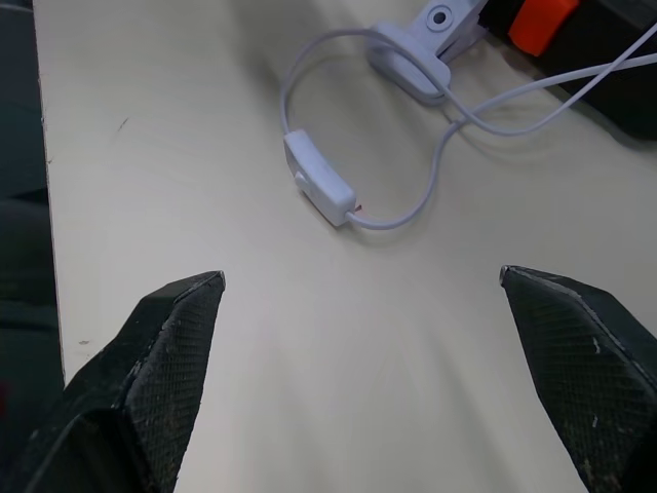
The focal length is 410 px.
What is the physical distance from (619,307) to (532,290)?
19 millimetres

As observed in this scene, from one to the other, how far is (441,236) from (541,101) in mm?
147

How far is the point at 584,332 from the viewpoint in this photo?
0.230 feet

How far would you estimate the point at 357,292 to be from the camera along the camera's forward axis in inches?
8.75

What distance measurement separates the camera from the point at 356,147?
0.26 metres

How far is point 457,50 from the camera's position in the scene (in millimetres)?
303

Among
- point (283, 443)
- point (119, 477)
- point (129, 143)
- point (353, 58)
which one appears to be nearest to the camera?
point (119, 477)

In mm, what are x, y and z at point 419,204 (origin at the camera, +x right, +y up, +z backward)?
(59, 26, -248)

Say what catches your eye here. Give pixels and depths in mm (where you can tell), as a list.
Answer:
- switch (318, 180): 216 mm
- cord (414, 214)

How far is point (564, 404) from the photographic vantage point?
0.08m

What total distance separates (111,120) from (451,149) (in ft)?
0.72

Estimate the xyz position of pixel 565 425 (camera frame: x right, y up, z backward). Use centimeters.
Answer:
(4.5, -3.4, -7.5)

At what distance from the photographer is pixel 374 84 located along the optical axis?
28.9 cm

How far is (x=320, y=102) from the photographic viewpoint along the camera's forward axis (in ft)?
0.91

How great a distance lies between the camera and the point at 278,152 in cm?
25.4

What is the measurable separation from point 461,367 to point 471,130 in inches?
6.40

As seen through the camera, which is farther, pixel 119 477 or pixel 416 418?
pixel 416 418

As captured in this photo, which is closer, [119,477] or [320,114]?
[119,477]
